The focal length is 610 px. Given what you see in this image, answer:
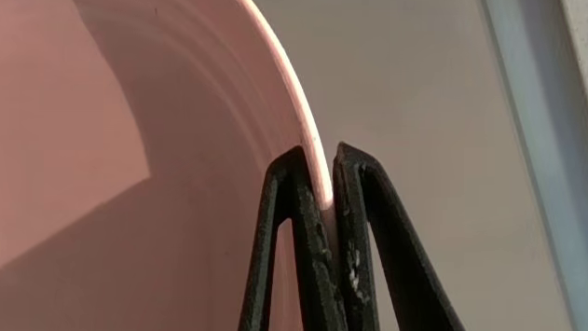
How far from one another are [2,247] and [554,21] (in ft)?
0.861

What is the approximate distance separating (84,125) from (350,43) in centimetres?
19.5

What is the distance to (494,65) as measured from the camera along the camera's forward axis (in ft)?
1.044

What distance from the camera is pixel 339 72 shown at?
0.353 meters

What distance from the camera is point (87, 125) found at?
18.6 cm

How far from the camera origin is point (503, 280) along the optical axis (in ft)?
1.144

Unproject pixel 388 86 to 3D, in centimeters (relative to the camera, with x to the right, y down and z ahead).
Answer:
(5.3, -4.4, 34.4)

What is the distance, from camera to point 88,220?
18.5 cm

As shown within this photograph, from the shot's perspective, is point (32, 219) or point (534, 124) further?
point (534, 124)

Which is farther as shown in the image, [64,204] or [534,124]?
[534,124]

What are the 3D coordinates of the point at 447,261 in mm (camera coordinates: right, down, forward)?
(91, 57, 358)

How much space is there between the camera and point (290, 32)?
0.358 meters

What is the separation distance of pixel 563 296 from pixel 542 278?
1.5 centimetres

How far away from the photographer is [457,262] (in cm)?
35.6

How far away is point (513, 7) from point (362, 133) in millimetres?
105

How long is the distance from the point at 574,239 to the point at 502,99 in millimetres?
86

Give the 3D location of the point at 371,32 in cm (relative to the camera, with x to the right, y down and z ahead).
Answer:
(4.3, -7.3, 34.0)

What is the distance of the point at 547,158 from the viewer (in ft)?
1.053

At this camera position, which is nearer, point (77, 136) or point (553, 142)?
point (77, 136)

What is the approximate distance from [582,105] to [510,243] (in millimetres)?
86

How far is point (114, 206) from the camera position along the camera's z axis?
182 mm
